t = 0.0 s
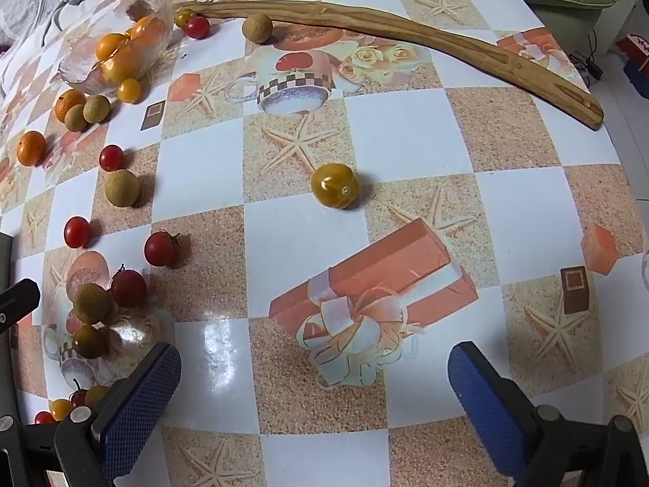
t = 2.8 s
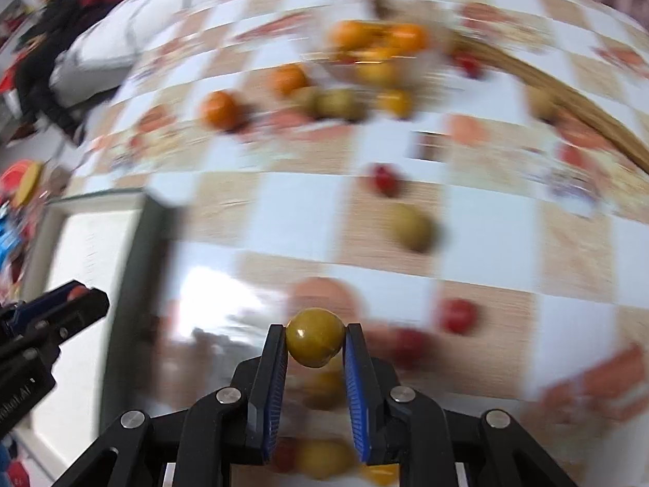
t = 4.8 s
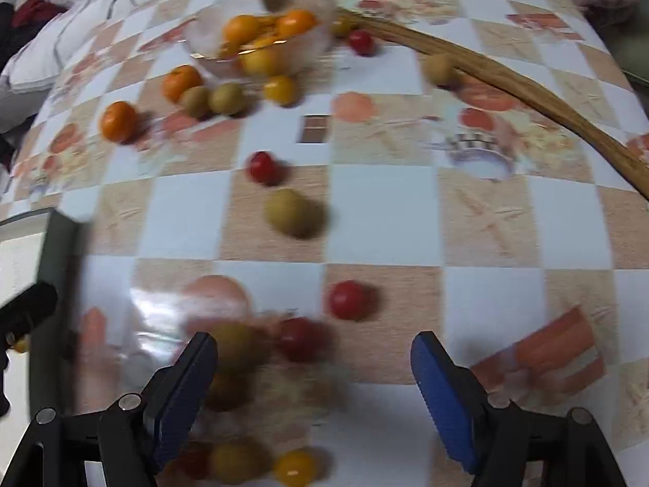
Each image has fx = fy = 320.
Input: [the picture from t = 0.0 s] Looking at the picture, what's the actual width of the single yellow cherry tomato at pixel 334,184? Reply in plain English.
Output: The span of the single yellow cherry tomato at pixel 334,184 from edge to edge is 2.3 cm.
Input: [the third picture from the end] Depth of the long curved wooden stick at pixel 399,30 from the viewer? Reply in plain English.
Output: Relative to the camera, the long curved wooden stick at pixel 399,30 sits at a depth of 17.7 cm.
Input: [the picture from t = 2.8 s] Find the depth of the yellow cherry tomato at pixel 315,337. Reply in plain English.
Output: Measured from the camera, the yellow cherry tomato at pixel 315,337 is 10.8 cm away.
